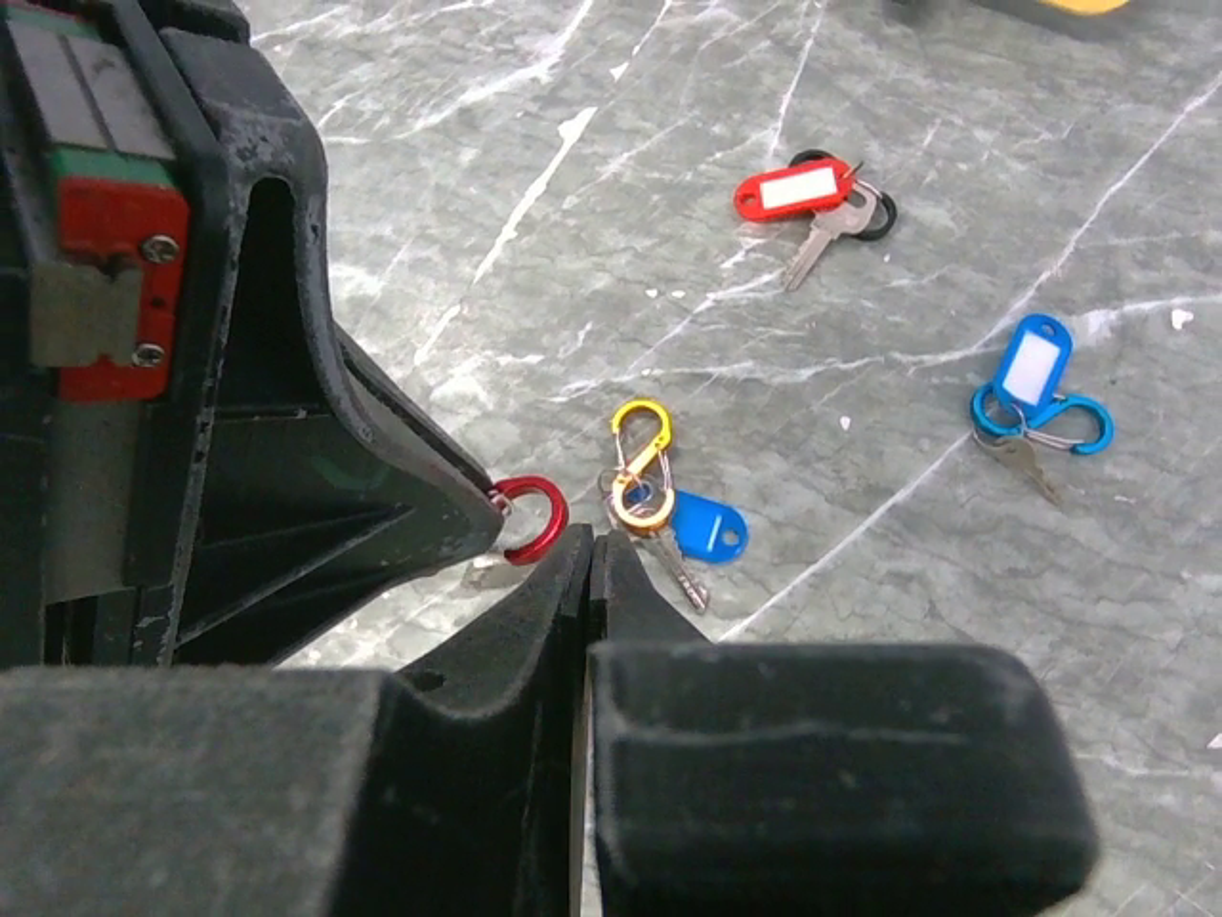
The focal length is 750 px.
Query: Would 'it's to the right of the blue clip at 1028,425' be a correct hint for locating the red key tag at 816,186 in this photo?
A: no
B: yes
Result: A: no
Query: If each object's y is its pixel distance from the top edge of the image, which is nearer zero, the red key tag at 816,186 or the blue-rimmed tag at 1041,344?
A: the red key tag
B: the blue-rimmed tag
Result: A: the red key tag
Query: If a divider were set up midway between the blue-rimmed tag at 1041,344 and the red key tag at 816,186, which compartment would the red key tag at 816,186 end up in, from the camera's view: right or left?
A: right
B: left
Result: B: left
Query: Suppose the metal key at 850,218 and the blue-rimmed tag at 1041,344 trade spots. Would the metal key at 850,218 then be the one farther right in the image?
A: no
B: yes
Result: B: yes
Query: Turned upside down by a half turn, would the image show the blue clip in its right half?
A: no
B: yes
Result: A: no
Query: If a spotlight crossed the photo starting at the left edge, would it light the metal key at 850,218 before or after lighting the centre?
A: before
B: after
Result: B: after
